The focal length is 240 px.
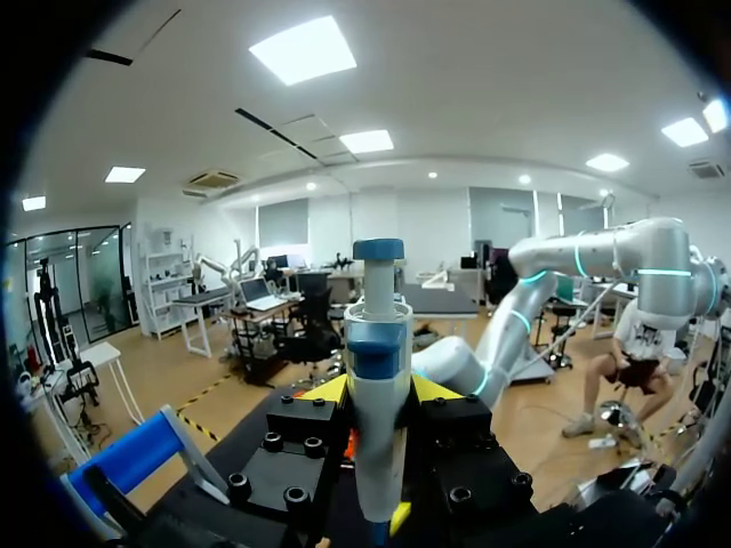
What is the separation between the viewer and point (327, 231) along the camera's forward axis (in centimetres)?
534.2

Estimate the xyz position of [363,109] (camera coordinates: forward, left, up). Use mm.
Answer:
(1918, 128, 1732)

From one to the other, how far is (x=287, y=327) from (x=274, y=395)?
6.794 feet

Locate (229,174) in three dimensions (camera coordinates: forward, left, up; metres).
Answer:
(3.104, 2.399, 1.813)

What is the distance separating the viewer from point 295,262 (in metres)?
5.530

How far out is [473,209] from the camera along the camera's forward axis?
479.4 centimetres

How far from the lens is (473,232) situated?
4.869 meters

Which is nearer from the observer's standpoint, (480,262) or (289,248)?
(480,262)

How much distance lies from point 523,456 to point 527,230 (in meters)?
4.934

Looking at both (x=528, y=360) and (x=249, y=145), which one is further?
(x=249, y=145)

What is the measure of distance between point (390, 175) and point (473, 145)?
1.689 m

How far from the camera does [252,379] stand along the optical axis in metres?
2.118

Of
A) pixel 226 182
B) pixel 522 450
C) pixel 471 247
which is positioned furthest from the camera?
pixel 471 247

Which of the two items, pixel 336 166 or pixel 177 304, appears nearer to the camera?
pixel 177 304

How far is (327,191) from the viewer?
4922 mm

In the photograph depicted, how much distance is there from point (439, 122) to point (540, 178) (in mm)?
2646

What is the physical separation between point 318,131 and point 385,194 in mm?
2813

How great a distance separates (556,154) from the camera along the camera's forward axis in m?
2.404

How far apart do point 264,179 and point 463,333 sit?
13.341 ft

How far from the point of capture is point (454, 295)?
2.247 metres

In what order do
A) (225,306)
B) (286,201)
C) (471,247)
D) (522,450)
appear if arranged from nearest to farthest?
(522,450), (225,306), (471,247), (286,201)

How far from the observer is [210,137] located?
5.975 ft

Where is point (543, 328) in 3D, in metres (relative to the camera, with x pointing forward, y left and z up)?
(3.047, -2.541, -0.653)
